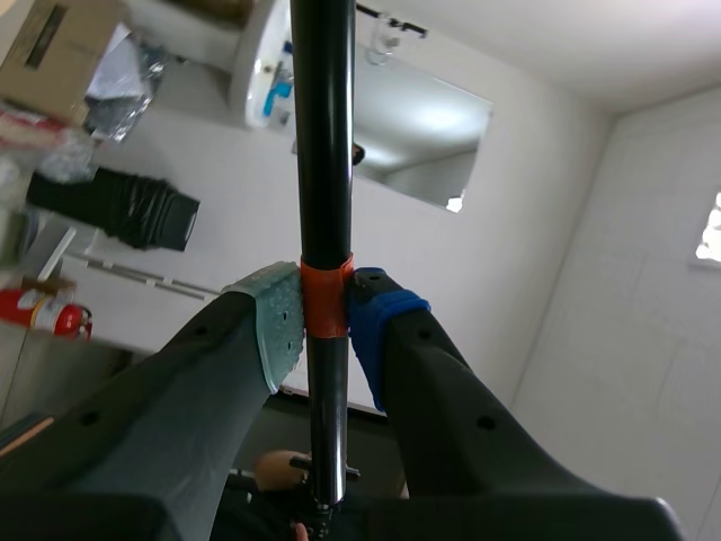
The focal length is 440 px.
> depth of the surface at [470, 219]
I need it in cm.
237.0 centimeters.
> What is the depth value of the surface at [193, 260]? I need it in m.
Somewhere near 2.093 meters.
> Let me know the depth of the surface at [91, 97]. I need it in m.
About 1.569 meters.
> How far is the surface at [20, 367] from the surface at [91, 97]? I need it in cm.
Roughly 144.4 centimeters.
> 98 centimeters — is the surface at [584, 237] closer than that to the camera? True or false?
false
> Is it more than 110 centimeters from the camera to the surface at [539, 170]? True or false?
true
